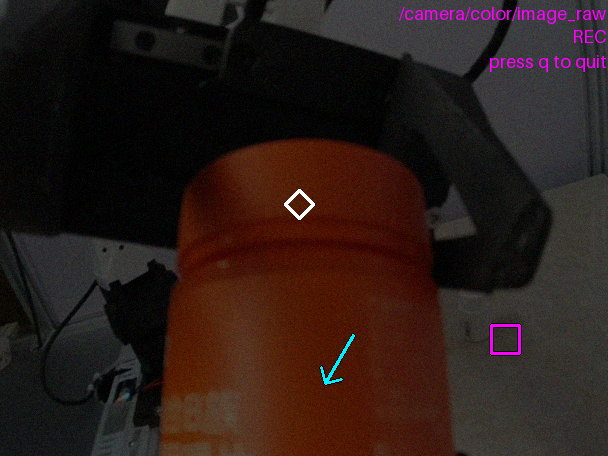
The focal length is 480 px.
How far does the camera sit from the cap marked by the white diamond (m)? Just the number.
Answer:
0.073
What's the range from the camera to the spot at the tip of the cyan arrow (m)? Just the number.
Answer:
0.061
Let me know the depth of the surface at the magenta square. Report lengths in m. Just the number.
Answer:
0.487
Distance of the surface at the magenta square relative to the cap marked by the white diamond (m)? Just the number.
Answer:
0.484
